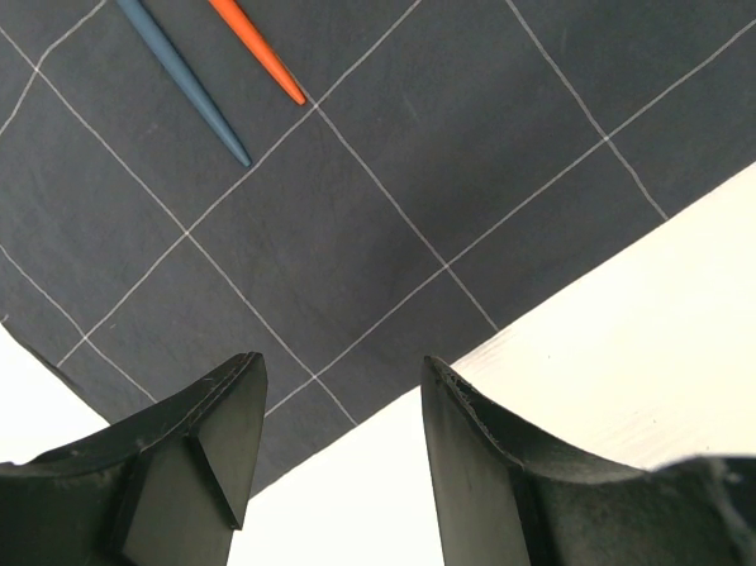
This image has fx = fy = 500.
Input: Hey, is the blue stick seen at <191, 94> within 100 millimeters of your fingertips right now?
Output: no
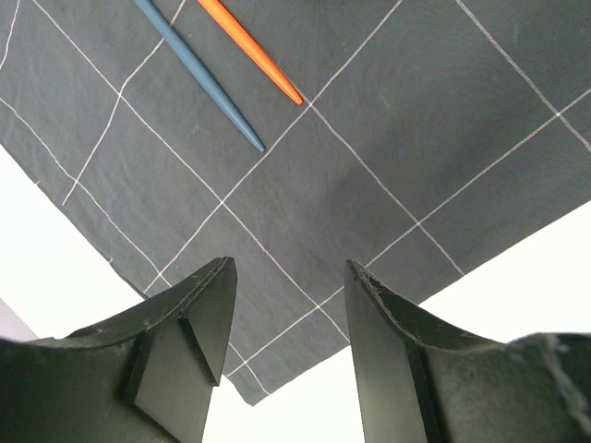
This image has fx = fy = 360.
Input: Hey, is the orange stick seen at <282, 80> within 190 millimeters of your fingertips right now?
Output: yes
